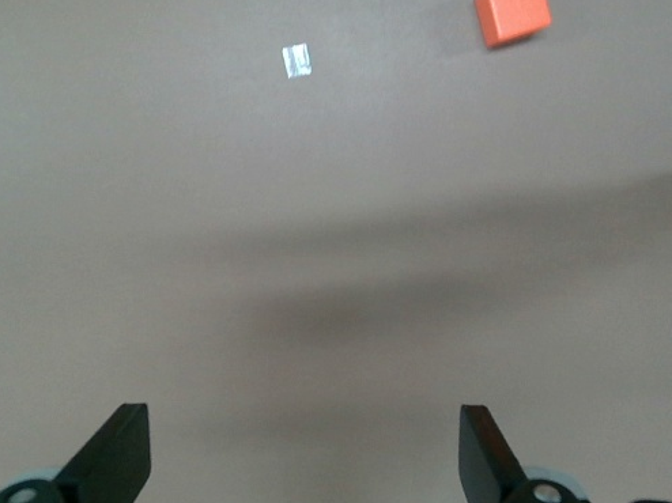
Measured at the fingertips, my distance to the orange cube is 429 millimetres.
